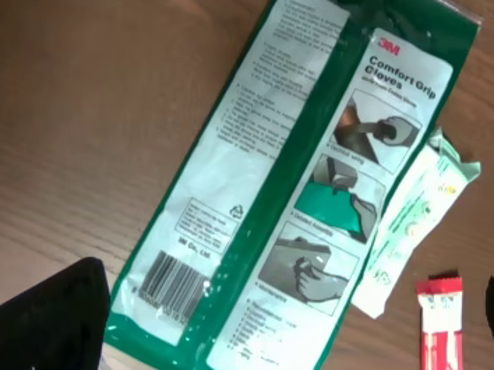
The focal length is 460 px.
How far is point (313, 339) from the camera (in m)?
0.273
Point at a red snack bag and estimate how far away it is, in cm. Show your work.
Location: (438, 292)
Opposite edges: (422, 326), (461, 326)
Apparent size = 461 − 422 = 39 px
True size ≈ 2.8 cm
Depth = focal length × true size / apparent size = 460 × 2.8 / 39 = 33.0 cm
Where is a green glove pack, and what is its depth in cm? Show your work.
Location: (240, 277)
Opposite edges: (199, 131), (379, 221)
Apparent size = √((379 − 199)² + (221 − 131)²) = 201 px
True size ≈ 12.8 cm
Depth = focal length × true size / apparent size = 460 × 12.8 / 201 = 29.3 cm
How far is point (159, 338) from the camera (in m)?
0.276
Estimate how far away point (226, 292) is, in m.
0.276
